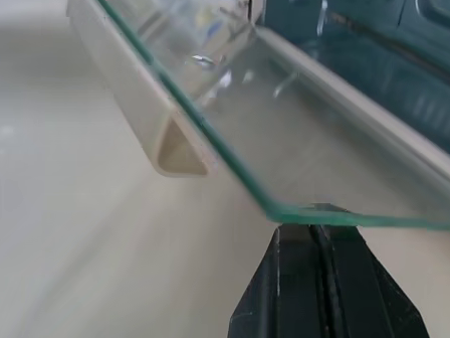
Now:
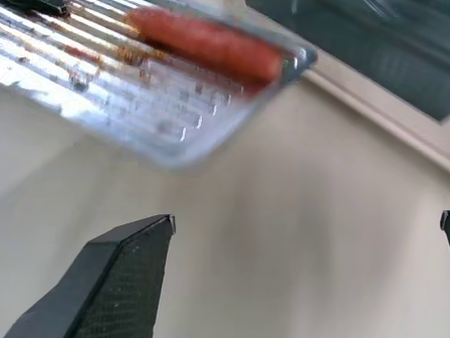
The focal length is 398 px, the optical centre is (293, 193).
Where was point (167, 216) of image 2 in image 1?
on the gripper
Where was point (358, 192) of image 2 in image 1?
hidden
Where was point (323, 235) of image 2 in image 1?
hidden
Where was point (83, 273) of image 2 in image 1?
on the gripper
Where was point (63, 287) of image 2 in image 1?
on the gripper
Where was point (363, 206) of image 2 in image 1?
hidden
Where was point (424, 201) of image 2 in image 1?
out of view
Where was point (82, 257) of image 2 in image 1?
on the gripper
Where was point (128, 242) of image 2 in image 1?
on the gripper
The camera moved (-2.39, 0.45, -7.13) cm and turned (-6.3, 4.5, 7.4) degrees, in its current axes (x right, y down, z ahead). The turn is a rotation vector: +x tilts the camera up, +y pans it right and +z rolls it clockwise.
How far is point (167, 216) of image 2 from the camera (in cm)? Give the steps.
Match in image 1: it moves with the camera, so can't triangulate
Depth ≈ 9.7 cm
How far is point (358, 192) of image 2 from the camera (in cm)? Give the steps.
Match in image 1: hidden, so can't triangulate
Depth ≈ 27.2 cm
